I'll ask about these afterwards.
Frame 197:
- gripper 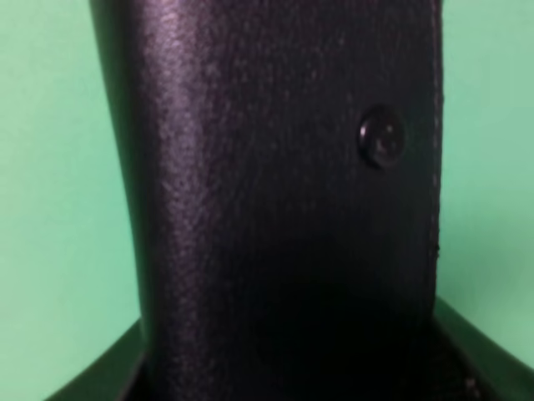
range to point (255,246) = 6.7cm
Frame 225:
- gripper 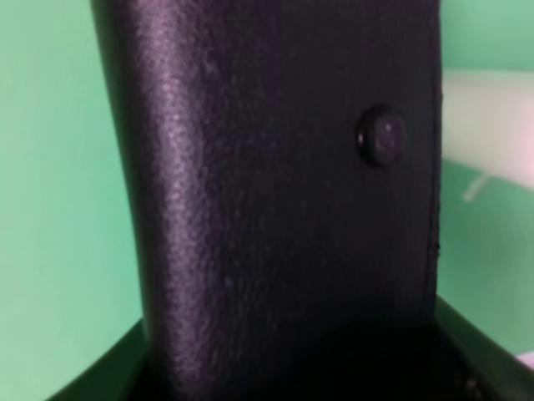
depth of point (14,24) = 28.8cm
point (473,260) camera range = 37.0cm
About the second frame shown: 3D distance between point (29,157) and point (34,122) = 2.1cm
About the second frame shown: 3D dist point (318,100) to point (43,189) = 28.2cm
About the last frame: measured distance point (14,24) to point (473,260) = 33.5cm
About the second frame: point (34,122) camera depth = 30.2cm
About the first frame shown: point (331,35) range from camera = 6.6cm
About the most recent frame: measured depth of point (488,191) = 35.8cm
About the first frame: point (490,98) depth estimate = 19.7cm
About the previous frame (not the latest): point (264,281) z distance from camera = 6.8cm
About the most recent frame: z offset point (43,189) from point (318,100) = 24.3cm
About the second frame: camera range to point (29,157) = 30.6cm
